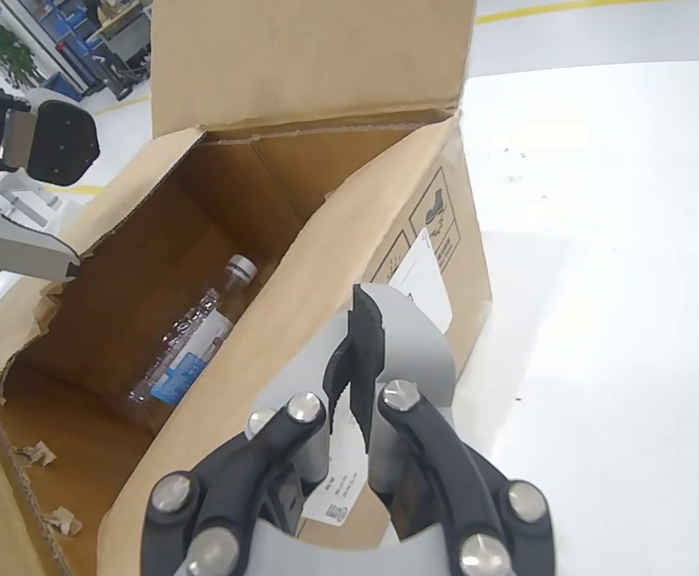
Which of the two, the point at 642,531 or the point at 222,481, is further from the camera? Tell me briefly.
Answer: The point at 642,531 is further.
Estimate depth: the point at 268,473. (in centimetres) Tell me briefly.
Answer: Estimated at 7.1 centimetres.
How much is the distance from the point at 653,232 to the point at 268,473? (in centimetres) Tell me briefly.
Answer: That's roughly 32.1 centimetres.
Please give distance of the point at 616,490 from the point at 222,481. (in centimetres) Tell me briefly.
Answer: approx 22.6 centimetres
